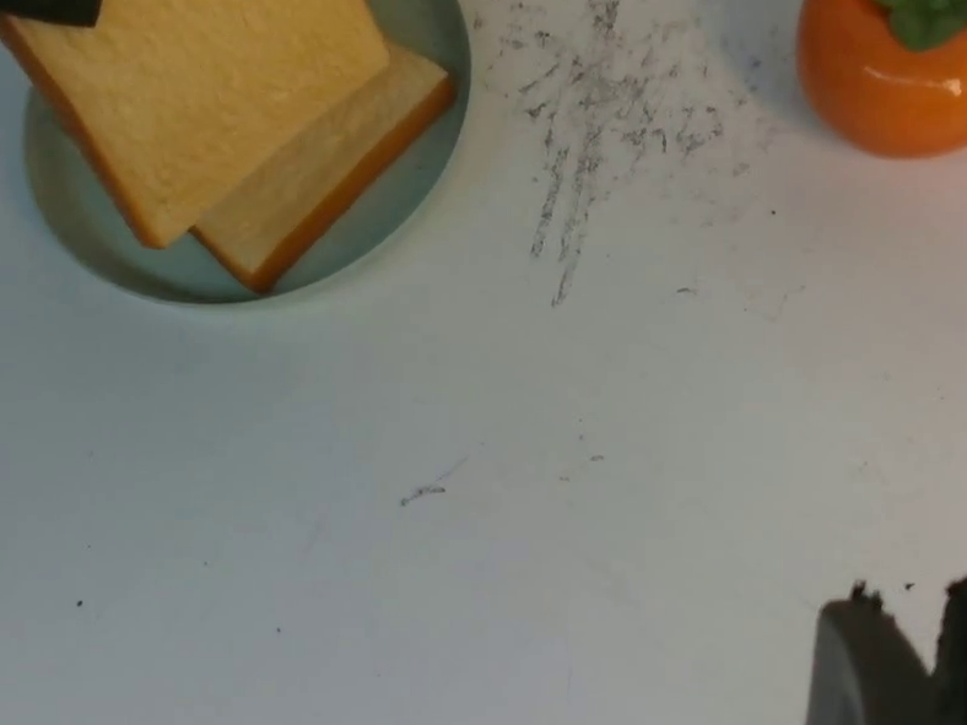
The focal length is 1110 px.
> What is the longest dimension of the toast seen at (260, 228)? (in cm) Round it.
11
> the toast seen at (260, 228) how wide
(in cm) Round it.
3
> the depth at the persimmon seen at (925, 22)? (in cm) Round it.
37
